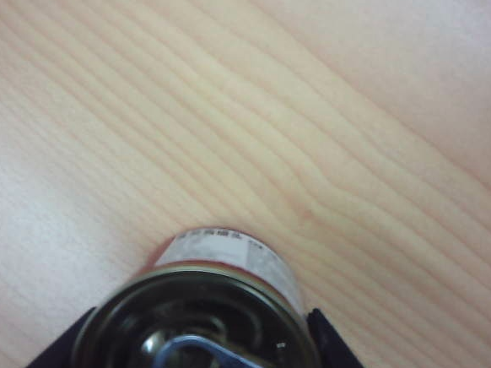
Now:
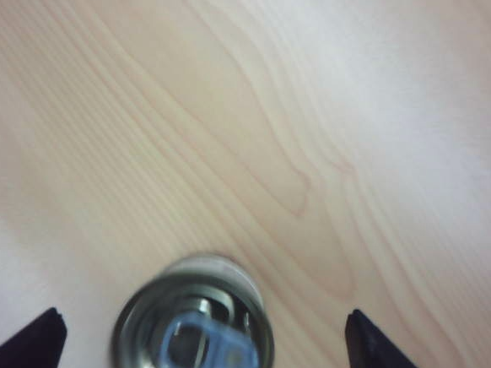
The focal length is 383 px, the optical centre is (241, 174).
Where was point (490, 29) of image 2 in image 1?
out of view
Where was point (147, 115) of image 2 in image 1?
out of view
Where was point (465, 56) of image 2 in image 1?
out of view
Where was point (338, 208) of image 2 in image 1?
out of view
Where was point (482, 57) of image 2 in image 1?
out of view
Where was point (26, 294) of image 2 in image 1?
out of view
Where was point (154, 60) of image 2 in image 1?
out of view
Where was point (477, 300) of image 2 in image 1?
out of view
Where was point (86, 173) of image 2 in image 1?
out of view
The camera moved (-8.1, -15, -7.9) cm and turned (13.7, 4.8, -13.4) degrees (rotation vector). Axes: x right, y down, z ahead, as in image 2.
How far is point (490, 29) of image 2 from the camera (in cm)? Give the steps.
Match in image 1: out of view, so can't triangulate
Estimated depth: about 22.2 cm
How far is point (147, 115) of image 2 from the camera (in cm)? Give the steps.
Match in image 1: out of view, so can't triangulate
Estimated depth: about 21.3 cm
